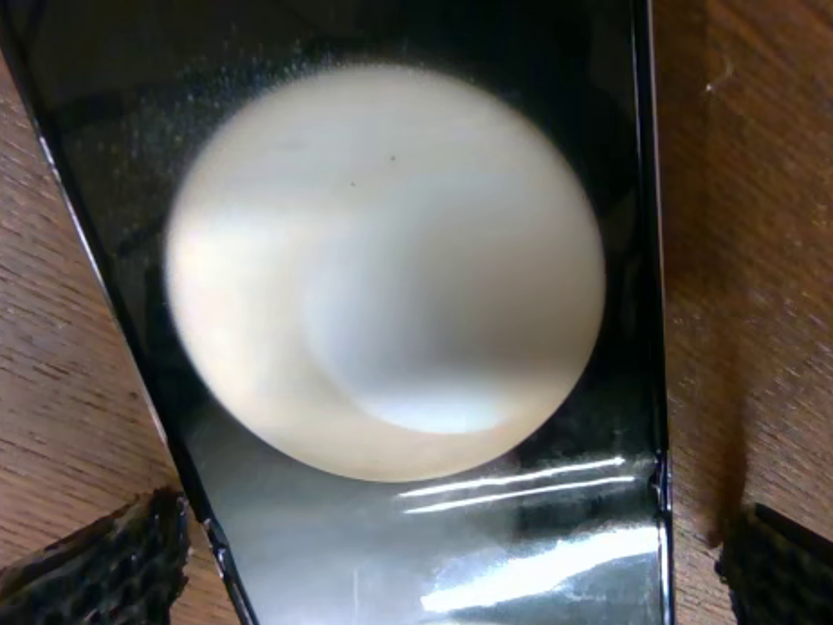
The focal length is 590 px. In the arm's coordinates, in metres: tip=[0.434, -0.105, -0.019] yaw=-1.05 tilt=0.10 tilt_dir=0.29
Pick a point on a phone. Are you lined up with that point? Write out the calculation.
Phone: at (530, 555)
Going straight down, the gripper lands at: (459, 532)
Offset right in the image ~ 0.012 m
Offset up in the image ~ -0.002 m
Image right, in the arm's axes = (cos(yaw), sin(yaw)) = (cos(-1.05), sin(-1.05)) = (0.498, -0.867)
Image up, in the arm's axes = (-sin(yaw), cos(yaw)) = (0.867, 0.498)
Move = offset right * image right + offset up * image up = 0.012 * (0.498, -0.867) + (-0.002) * (0.867, 0.498) = (0.004, -0.011) m
Target = tip + move = (0.434, -0.105) + (0.004, -0.011) = (0.438, -0.116) m
Distance to move = sqrt(0.004**2 + (-0.011)**2) = 0.012 m
Lined up (within 0.02 m)? 0.012 < 0.02, so yes
